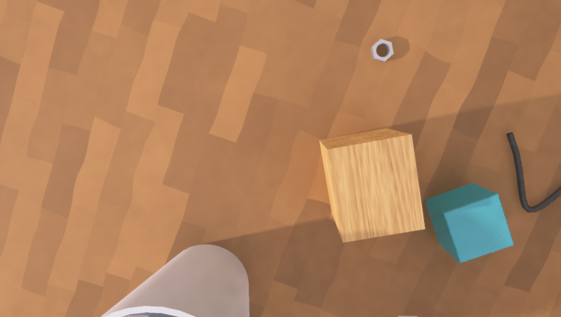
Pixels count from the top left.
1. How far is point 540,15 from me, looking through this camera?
Roughly 25.6 cm.
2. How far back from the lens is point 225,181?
Roughly 27.7 cm.
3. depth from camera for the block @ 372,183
Roughly 21.5 cm.
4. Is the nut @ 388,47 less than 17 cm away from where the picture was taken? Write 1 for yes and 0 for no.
0
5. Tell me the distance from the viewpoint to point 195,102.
Roughly 27.0 cm.
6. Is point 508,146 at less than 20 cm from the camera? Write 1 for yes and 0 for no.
0
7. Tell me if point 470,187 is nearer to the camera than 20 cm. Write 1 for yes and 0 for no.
0
